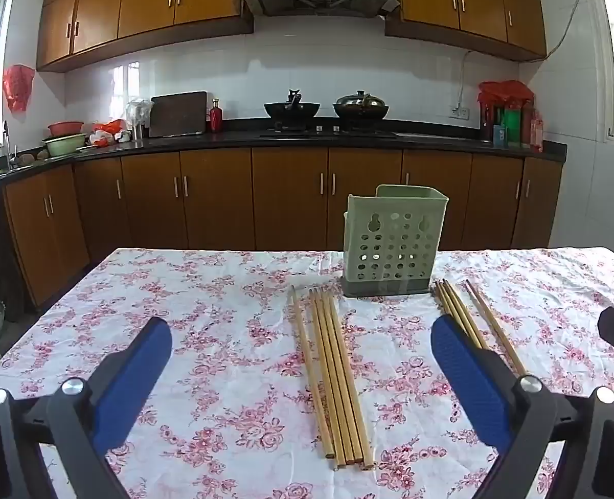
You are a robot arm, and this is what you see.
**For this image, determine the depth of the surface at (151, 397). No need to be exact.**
~24 cm

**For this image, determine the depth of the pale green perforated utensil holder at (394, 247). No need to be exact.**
~39 cm

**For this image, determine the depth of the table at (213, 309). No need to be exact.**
~38 cm

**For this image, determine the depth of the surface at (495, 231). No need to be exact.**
~158 cm

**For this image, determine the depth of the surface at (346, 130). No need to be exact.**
~155 cm

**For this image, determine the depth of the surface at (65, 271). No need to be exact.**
~140 cm

